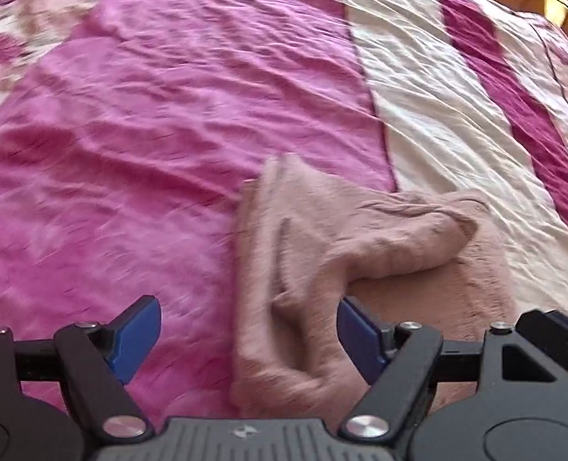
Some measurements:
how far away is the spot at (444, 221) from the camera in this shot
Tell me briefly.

From where the picture was taken, the spot at (444, 221) is about 276 mm away.

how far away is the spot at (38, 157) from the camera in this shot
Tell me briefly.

From where the picture was taken, the spot at (38, 157) is about 326 mm away.

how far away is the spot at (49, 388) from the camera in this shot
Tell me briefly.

From where the picture was taken, the spot at (49, 388) is about 194 mm away.

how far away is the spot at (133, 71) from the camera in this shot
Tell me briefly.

From where the picture was taken, the spot at (133, 71) is about 455 mm away.

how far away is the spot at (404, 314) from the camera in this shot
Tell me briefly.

From where the picture was taken, the spot at (404, 314) is about 261 mm away.

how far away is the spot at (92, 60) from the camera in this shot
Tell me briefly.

From where the picture was taken, the spot at (92, 60) is about 456 mm away.

